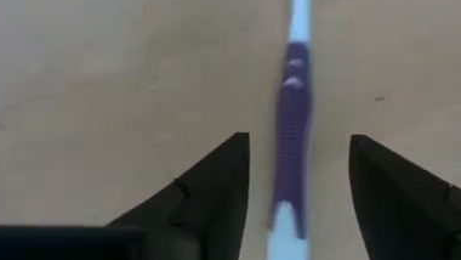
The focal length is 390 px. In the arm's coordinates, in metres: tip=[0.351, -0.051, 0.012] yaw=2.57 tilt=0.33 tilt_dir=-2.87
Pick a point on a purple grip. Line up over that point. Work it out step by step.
Purple grip: pixel (291, 90)
Spot straight below the gripper: (279, 133)
Offset right in the image ≈ 0.004 m
Offset up in the image ≈ 0.014 m
Image right, in the arm's axes = (cos(yaw), sin(yaw)) = (cos(2.57), sin(2.57)) = (-0.841, 0.541)
Image up, in the arm's axes = (-sin(yaw), cos(yaw)) = (-0.541, -0.841)
Move = offset right × image right + offset up × image up = 0.004 × (-0.841, 0.541) + 0.014 × (-0.541, -0.841) = (-0.011, -0.010) m
Target = tip + move = (0.351, -0.051) + (-0.011, -0.010) = (0.340, -0.061) m
Distance to move = √((-0.011)² + (-0.010)²) = 0.015 m
Lined up before the move (within 0.02 m)? 0.015 < 0.02, so yes
